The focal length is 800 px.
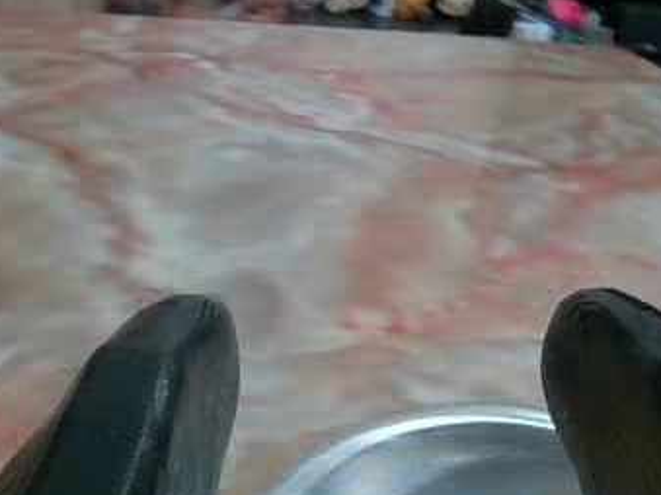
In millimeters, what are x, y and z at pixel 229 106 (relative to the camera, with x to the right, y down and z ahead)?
(-81, -112, 634)

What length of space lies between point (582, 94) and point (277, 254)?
462 mm

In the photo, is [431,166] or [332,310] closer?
[332,310]

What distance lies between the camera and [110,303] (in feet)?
1.242

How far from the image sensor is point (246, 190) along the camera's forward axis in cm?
50.0

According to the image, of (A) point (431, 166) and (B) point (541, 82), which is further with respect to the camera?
(B) point (541, 82)

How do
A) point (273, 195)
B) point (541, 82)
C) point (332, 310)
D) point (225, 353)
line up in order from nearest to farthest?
point (225, 353) < point (332, 310) < point (273, 195) < point (541, 82)

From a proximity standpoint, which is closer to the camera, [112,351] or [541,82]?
[112,351]

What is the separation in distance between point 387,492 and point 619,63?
2.587ft

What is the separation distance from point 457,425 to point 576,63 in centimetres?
72.3

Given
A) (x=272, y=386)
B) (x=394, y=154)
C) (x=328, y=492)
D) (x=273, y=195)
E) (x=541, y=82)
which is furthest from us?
(x=541, y=82)

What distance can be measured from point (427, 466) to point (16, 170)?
35.7 cm

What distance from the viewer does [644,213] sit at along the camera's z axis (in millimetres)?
526

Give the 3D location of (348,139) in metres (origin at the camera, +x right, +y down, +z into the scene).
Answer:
(0.013, -0.080, 0.593)

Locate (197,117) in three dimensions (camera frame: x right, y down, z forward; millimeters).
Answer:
(-101, -98, 606)

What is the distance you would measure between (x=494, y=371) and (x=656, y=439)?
29.3cm

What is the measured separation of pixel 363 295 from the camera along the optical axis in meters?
0.403

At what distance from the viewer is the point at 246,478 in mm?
285

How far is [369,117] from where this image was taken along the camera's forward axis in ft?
2.104

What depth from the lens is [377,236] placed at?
18.20 inches

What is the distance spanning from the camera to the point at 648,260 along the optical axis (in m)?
0.467

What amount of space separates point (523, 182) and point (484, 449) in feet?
1.081

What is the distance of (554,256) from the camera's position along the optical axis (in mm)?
461
